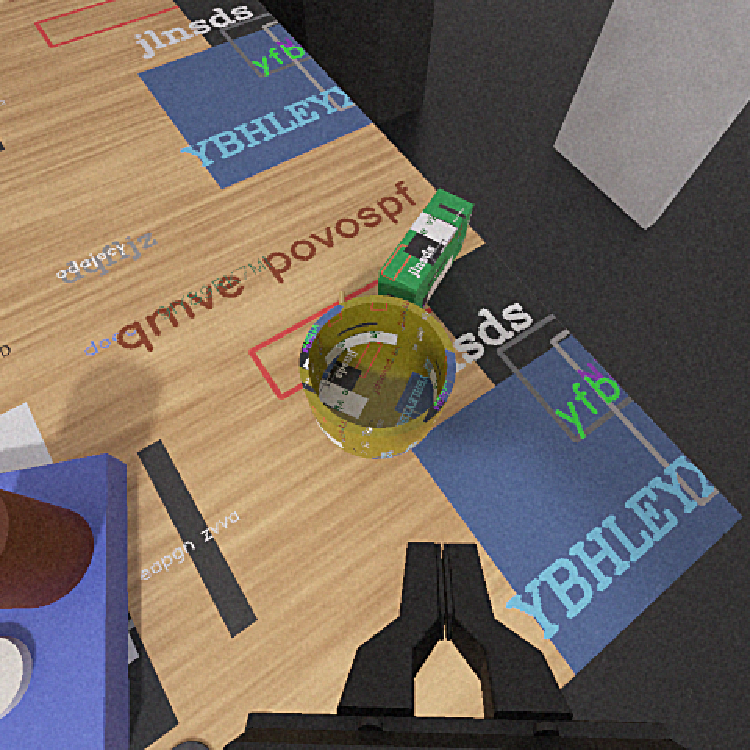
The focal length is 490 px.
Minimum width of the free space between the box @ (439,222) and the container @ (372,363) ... 13mm
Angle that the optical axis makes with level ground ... 66 degrees
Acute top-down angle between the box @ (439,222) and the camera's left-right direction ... 59 degrees
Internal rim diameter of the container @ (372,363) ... 72mm
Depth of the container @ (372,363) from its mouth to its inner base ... 42mm
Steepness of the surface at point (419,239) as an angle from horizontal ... 0 degrees
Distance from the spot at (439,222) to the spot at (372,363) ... 96mm
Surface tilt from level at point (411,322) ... 88 degrees
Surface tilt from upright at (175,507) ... 90 degrees
